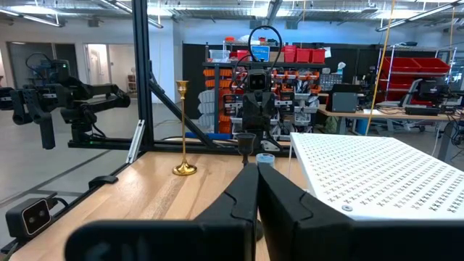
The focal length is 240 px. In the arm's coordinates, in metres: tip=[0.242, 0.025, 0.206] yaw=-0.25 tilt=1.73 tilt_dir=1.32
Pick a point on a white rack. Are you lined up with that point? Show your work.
White rack: pixel (374, 177)
Going straight down, the gripper lands: below the image
Gap right in the image: about 0.168 m
Gap up in the image: about 0.173 m
Image right, in the arm's axes = (cos(yaw), sin(yaw)) = (cos(-0.25), sin(-0.25)) = (0.969, -0.247)
Image up, in the arm's axes = (-sin(yaw), cos(yaw)) = (0.247, 0.969)
Move = gap right * image right + gap up * image up = 0.168 * (0.969, -0.247) + 0.173 * (0.247, 0.969) = (0.206, 0.126) m
New position = tip + move = (0.242, 0.025) + (0.206, 0.126) = (0.448, 0.151) m
Length of the move = sqrt(0.206^2 + 0.126^2) = 0.241 m
Lined up (within 0.02 m)? 0.241 >= 0.02, so no
